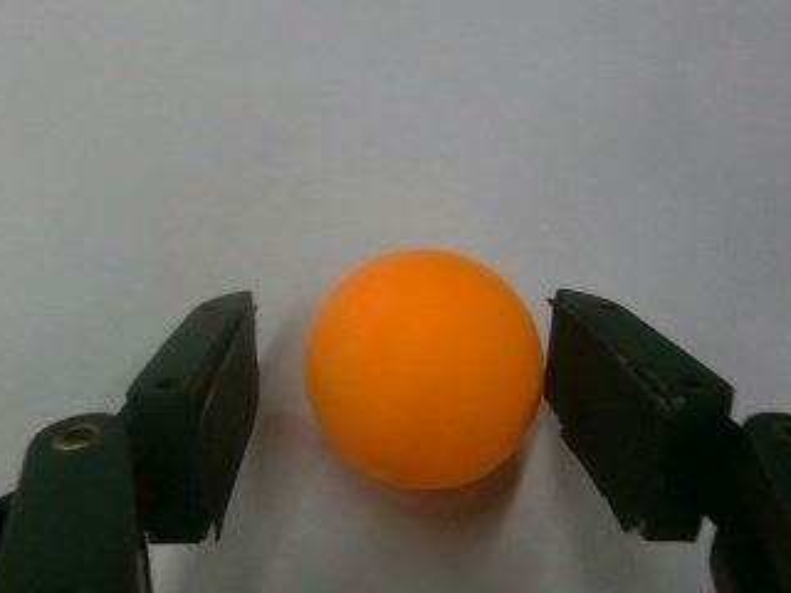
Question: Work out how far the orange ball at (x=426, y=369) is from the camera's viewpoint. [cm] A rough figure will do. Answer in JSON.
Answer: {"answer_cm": 8}

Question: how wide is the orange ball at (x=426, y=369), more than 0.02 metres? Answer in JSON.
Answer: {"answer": true}

